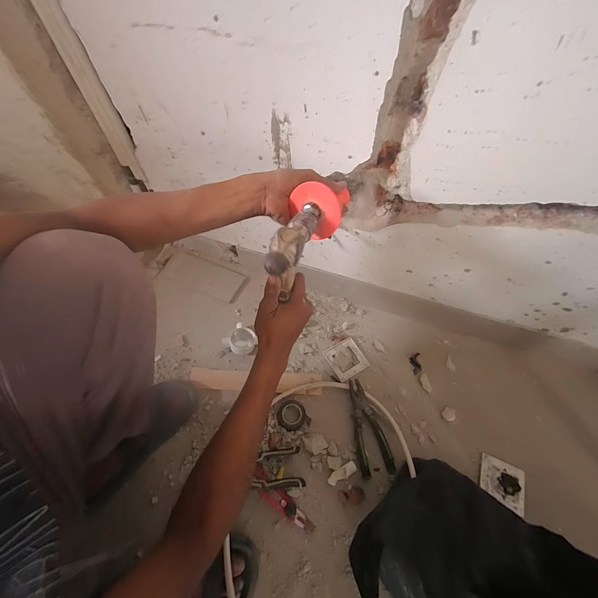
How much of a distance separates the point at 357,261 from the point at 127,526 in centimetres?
68.4

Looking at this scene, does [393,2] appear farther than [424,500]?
No

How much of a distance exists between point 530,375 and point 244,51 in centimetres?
88.9

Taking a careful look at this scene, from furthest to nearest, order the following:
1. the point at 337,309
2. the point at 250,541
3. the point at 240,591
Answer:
the point at 337,309 > the point at 250,541 > the point at 240,591

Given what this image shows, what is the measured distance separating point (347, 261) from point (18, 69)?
0.728m

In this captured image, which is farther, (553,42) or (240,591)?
(240,591)

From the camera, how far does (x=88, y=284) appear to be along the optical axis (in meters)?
0.265

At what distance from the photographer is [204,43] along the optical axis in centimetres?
36.8

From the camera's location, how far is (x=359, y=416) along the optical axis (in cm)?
57.9

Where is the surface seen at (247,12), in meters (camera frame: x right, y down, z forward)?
(-0.063, -0.349, 0.328)

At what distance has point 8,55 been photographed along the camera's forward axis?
1.563 ft

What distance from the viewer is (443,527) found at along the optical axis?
395 millimetres

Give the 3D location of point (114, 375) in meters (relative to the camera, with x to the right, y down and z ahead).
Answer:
(-0.235, 0.097, 0.341)

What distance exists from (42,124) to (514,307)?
1.102 m

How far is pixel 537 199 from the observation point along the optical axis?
39.4 cm

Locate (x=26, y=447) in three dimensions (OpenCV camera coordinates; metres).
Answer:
(-0.285, 0.155, 0.281)

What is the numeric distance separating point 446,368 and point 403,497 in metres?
0.352

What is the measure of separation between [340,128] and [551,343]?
28.56 inches

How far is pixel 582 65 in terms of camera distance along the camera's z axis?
0.911 ft

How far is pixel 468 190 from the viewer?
0.413 metres

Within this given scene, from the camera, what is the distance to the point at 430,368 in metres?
0.671

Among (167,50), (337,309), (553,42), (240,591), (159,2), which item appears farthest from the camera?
(337,309)

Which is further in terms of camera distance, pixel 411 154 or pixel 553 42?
pixel 411 154
